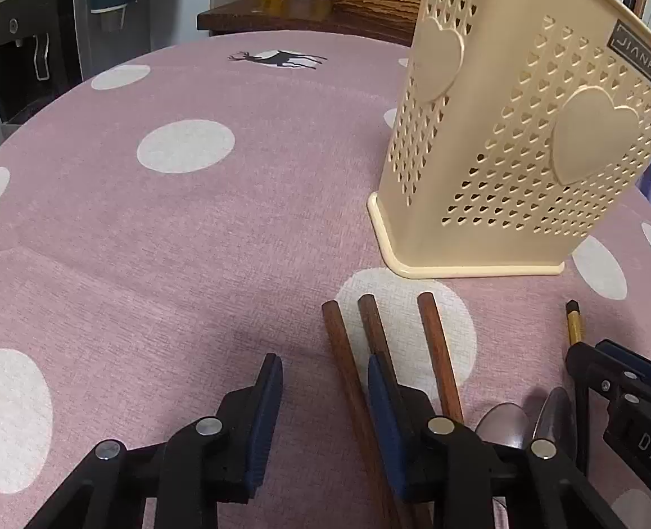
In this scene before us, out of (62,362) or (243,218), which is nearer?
(62,362)

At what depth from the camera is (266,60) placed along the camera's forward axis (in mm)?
338

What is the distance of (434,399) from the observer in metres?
0.131

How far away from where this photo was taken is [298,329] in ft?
0.470

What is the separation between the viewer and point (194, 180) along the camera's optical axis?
19.3 centimetres

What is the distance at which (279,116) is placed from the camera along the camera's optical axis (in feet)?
0.830

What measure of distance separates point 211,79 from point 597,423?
1.326 feet

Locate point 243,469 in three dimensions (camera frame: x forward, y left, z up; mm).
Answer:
(61, 17, -42)

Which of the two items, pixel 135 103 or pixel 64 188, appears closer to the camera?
pixel 64 188

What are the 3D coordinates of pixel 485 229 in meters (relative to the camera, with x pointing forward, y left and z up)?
(0.150, -0.075, 0.017)

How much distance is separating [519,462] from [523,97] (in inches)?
4.24

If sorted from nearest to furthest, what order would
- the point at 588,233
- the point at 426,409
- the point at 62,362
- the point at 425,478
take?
the point at 425,478
the point at 426,409
the point at 62,362
the point at 588,233

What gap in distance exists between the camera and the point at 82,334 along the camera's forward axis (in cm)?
12.3

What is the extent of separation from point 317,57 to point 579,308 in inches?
14.86

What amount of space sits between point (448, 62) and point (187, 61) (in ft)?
1.110

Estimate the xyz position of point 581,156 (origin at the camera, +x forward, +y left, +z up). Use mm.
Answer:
(111, -107, 47)

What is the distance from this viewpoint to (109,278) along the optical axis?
14.3 centimetres

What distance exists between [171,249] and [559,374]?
0.211 meters

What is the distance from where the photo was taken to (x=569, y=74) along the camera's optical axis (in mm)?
82

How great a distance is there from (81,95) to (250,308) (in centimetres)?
31.9

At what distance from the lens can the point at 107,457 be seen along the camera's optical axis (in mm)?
57

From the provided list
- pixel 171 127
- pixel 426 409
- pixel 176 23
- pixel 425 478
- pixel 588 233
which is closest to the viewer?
pixel 425 478

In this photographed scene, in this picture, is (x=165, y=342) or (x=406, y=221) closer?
(x=165, y=342)
